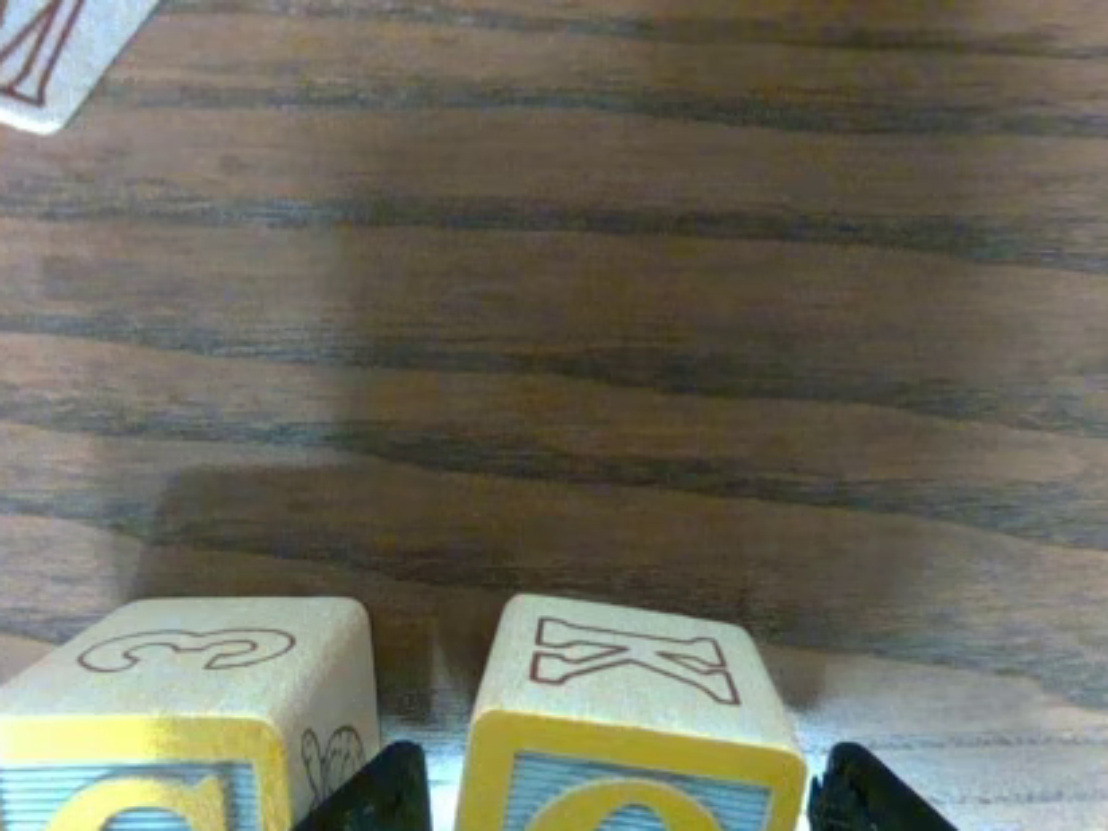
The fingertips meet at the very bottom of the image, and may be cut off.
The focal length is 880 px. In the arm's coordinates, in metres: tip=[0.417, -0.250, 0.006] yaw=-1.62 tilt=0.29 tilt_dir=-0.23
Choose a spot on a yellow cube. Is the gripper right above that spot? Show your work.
Yellow cube: pixel (638, 767)
Going straight down, the gripper lands at: (607, 794)
Error right in the picture ≈ 0.002 m
Error up in the picture ≈ 0.013 m
Picture right, in the arm's axes = (cos(yaw), sin(yaw)) = (cos(-1.62), sin(-1.62)) = (-0.049, -0.999)
Picture up, in the arm's axes = (-sin(yaw), cos(yaw)) = (0.999, -0.049)
Move = error right × picture right + error up × picture up = 0.002 × (-0.049, -0.999) + 0.013 × (0.999, -0.049) = (0.013, -0.003) m
New position = tip + move = (0.417, -0.250) + (0.013, -0.003) = (0.430, -0.253) m
Distance to move = √(0.013² + (-0.003)²) = 0.013 m
Lined up (within 0.02 m)? 0.013 < 0.02, so yes
